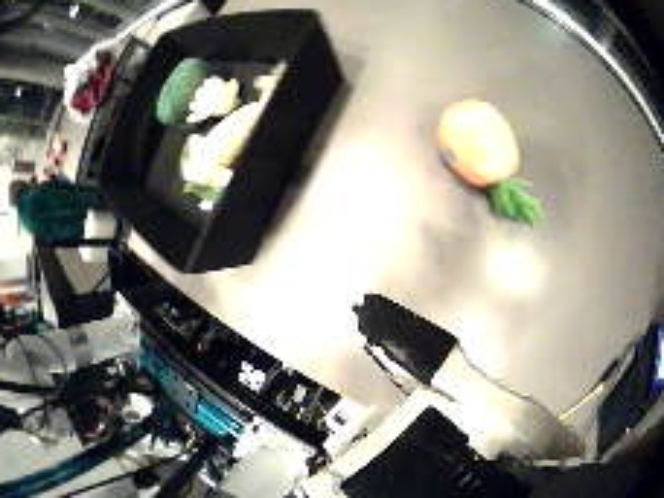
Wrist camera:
Operator: Tell me: the spot at column 135, row 193 or the spot at column 365, row 106, which is nearer the camera?
Robot: spot at column 365, row 106
Operator: please estimate depth for the spot at column 132, row 304
In cm, please. Number only.
Robot: 39.3
Operator: camera to the spot at column 292, row 187 distance pls
In cm, please. Number only.
Robot: 34.2
Operator: The spot at column 292, row 187 is how far from the spot at column 327, row 199 (cm)? Number only.
Robot: 6.2
